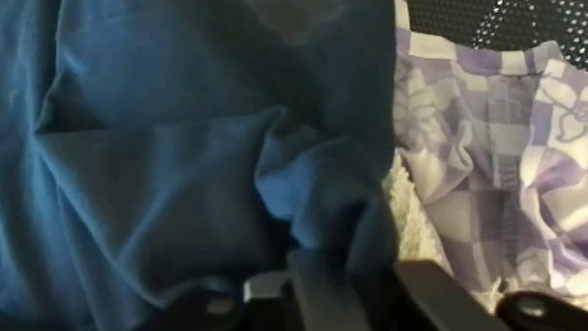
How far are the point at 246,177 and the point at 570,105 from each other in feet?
0.296

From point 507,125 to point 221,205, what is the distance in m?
0.092

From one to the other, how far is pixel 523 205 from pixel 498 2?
135 millimetres

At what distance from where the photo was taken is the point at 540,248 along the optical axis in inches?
7.31

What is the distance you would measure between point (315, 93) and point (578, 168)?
7.2 centimetres

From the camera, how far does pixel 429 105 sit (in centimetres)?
20.3

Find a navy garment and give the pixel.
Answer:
(136, 169)

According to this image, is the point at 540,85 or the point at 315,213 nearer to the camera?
the point at 315,213

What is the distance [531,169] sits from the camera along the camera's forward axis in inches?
7.22

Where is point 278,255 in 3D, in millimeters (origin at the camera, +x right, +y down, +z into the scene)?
(-4, 21, 154)

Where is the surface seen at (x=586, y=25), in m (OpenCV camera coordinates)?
(0.104, -0.050, 0.252)

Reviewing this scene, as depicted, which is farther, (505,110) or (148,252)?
(505,110)

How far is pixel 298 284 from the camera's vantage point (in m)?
0.125

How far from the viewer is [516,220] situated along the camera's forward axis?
19.0 cm

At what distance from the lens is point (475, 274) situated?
191 mm

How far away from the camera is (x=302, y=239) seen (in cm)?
14.0

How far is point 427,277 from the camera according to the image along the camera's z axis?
0.436 feet
